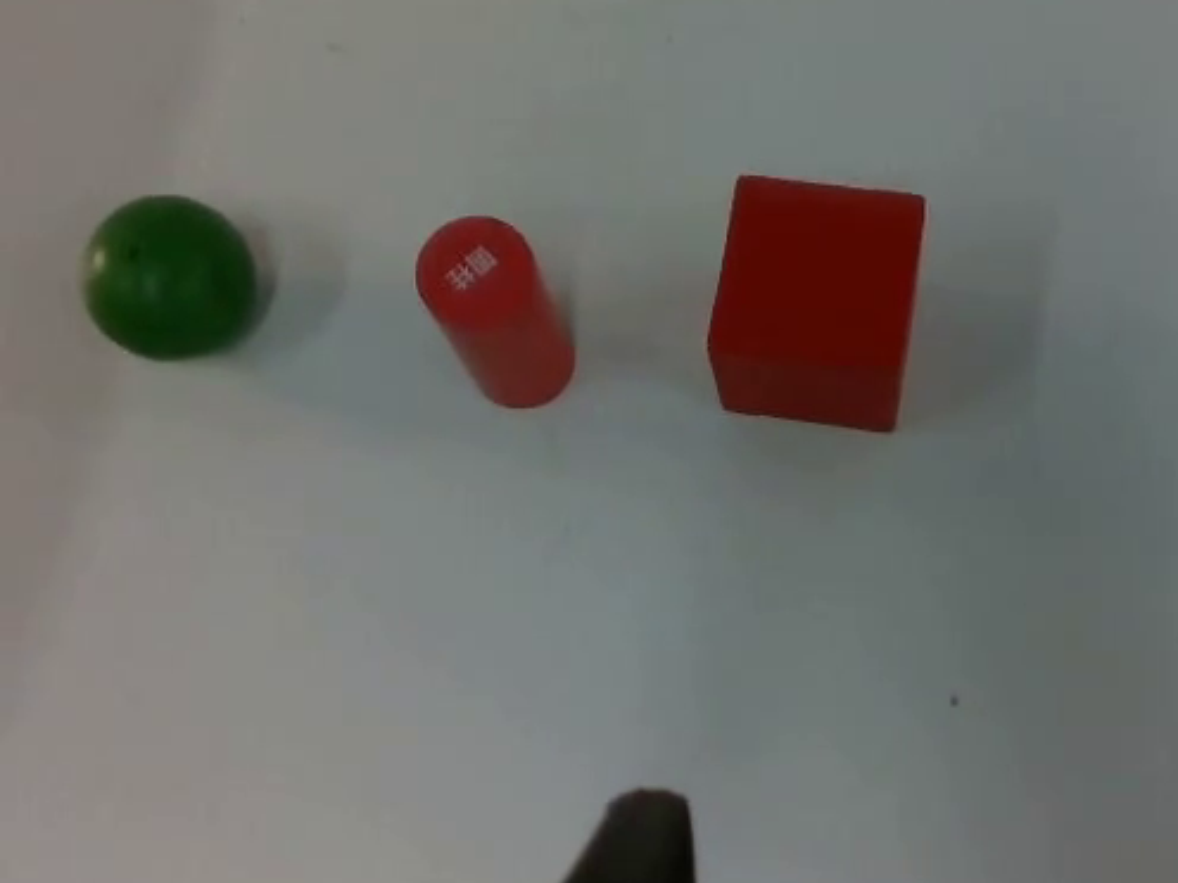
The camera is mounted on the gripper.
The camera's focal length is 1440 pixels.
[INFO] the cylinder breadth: 3 centimetres.
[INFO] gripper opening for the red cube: 5 centimetres.
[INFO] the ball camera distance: 38 centimetres.
